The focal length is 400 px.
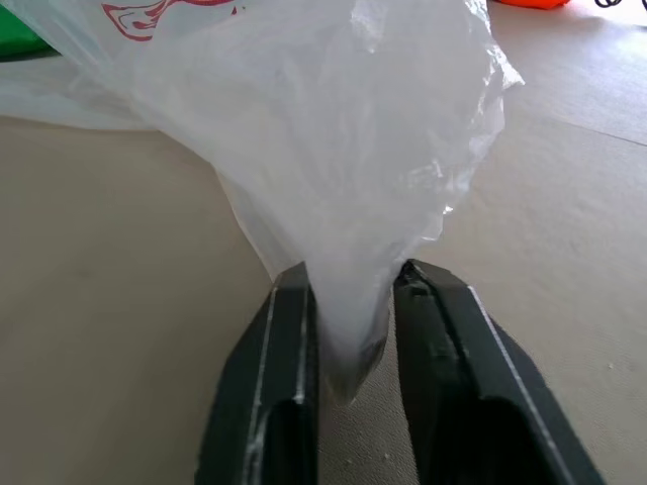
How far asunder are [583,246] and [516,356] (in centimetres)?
9.8

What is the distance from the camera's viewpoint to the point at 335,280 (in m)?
0.079

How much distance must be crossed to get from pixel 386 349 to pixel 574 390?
0.050 m

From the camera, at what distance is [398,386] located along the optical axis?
0.280 ft

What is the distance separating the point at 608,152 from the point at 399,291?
170 millimetres

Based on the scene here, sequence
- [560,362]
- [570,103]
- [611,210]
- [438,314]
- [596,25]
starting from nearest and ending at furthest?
1. [438,314]
2. [560,362]
3. [611,210]
4. [570,103]
5. [596,25]

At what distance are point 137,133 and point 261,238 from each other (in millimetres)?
75

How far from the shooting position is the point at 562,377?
10.1 cm

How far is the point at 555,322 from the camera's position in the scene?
0.112 metres

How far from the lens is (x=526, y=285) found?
12.0 centimetres

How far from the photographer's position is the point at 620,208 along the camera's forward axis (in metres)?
0.155

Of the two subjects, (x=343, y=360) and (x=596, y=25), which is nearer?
(x=343, y=360)

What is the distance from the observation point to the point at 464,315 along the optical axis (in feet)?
0.217

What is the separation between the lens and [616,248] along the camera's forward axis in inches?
5.44

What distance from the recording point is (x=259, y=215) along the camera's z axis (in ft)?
0.369

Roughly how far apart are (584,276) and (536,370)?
0.272ft

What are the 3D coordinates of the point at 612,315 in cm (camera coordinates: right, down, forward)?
(8.7, 2.2, 11.7)

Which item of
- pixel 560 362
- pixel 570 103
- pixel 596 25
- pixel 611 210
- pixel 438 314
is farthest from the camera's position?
pixel 596 25

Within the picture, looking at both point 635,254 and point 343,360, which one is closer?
point 343,360

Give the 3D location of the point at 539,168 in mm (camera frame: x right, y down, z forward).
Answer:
(93, -31, 167)

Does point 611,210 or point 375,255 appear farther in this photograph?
point 611,210

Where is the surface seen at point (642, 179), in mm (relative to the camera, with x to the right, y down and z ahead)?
(142, -27, 173)

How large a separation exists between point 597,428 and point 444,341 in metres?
0.061
